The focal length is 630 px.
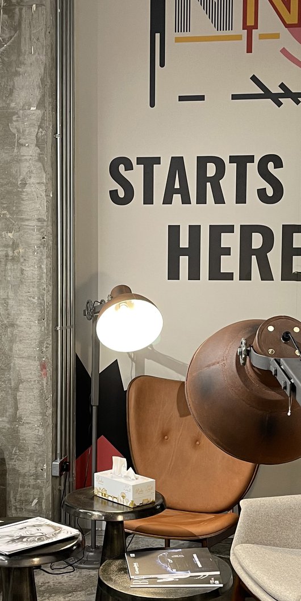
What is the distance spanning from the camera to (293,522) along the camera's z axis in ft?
9.17

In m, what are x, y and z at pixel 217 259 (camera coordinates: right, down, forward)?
(0.41, -0.25, 3.84)

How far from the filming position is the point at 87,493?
2.97 meters

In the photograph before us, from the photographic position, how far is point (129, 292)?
3.24 meters

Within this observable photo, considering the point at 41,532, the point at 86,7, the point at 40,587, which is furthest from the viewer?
the point at 86,7

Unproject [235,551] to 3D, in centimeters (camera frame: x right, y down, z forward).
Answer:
(35, 105, 262)

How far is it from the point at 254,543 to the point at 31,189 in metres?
2.08

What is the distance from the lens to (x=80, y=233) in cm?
385

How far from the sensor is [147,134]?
3877 mm

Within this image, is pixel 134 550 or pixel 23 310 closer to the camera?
pixel 134 550

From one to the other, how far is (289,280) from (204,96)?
1.24m

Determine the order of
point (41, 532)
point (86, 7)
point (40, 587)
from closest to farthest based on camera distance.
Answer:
point (41, 532) → point (40, 587) → point (86, 7)

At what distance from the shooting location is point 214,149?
12.6 ft

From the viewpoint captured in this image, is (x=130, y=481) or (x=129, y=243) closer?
(x=130, y=481)

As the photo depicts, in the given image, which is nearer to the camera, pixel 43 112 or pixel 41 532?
pixel 41 532

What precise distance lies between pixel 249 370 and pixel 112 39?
144 inches

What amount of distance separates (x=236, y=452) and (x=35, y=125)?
2969 millimetres

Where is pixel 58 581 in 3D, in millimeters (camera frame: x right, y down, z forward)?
(-468, 1427, 3174)

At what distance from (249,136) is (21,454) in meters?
2.28

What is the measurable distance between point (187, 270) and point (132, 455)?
1.17 metres

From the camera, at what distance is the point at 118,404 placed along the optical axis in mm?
3963

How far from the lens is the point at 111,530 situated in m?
2.81

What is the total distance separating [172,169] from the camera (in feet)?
12.7
